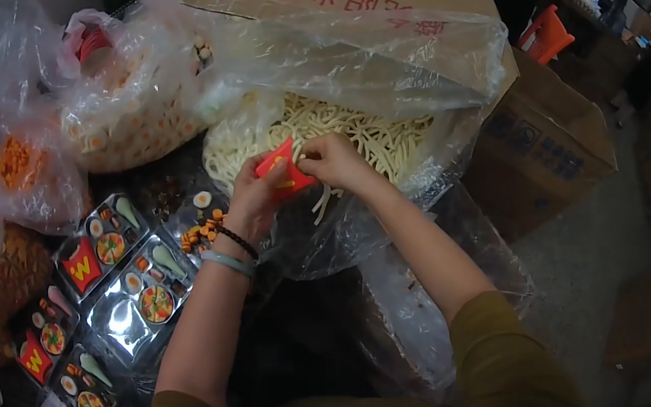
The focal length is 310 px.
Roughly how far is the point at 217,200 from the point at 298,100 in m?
0.248

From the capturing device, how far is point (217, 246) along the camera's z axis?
351mm

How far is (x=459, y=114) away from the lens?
1.382 feet

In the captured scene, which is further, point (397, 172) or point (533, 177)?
point (533, 177)

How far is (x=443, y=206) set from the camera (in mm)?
868

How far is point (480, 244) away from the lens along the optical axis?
0.788m

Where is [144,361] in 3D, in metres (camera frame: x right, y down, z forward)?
(-0.276, 0.241, 0.362)

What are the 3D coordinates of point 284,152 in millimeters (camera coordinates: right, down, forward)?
(-58, -71, 427)

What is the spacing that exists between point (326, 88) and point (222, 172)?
25.0cm

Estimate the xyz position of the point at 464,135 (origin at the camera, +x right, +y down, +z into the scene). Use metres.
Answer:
(0.208, -0.100, 0.419)

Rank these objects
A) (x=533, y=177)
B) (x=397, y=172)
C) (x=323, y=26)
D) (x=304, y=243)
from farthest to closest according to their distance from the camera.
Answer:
(x=533, y=177), (x=397, y=172), (x=304, y=243), (x=323, y=26)

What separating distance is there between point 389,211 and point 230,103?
33.3cm

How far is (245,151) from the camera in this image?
1.719ft

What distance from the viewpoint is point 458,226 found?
836 millimetres

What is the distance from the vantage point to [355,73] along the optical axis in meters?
0.360

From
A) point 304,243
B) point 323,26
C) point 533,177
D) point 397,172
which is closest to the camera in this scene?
point 323,26

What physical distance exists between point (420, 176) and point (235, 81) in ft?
1.048

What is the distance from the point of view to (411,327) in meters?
0.586

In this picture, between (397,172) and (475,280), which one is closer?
(475,280)

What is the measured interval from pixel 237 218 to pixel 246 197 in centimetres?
2.8

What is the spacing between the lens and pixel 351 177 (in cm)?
37.9

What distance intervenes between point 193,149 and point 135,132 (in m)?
0.133
